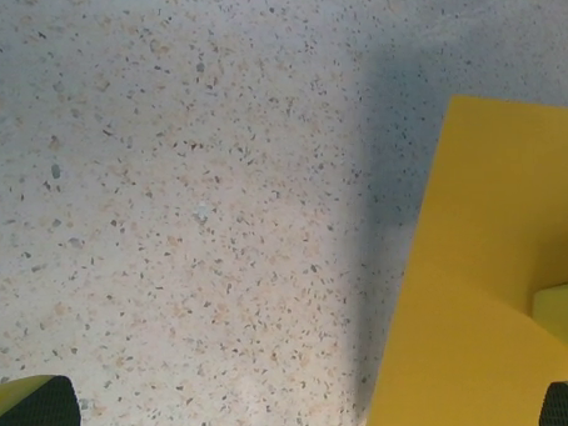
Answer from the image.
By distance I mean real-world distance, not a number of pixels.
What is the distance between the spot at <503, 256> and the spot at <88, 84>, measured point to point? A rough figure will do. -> I'd say 200 mm.
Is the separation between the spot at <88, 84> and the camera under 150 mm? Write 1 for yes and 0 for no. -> 0
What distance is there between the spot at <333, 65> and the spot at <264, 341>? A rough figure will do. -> approx 167 mm
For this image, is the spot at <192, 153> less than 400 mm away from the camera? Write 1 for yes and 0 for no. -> 1
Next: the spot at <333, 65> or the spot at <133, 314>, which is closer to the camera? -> the spot at <133, 314>
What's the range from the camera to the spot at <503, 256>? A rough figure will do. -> The depth is 227 mm.
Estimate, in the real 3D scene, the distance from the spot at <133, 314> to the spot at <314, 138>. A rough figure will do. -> Just about 139 mm.
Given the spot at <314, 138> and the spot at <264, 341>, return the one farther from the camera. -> The spot at <314, 138> is further away.
